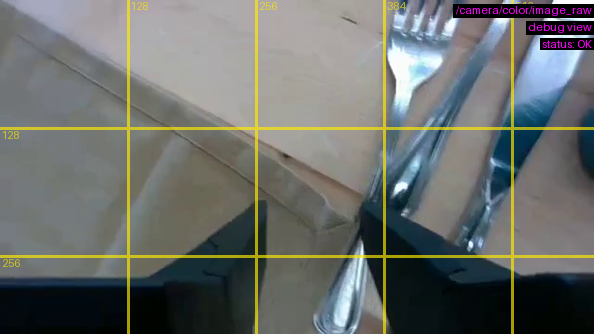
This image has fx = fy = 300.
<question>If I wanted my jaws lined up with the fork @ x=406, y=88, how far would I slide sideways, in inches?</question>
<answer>1.6 inches right</answer>
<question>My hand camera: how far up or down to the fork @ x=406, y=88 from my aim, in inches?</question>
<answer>1.6 inches up</answer>
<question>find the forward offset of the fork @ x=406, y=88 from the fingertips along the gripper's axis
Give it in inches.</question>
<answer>2.0 inches</answer>
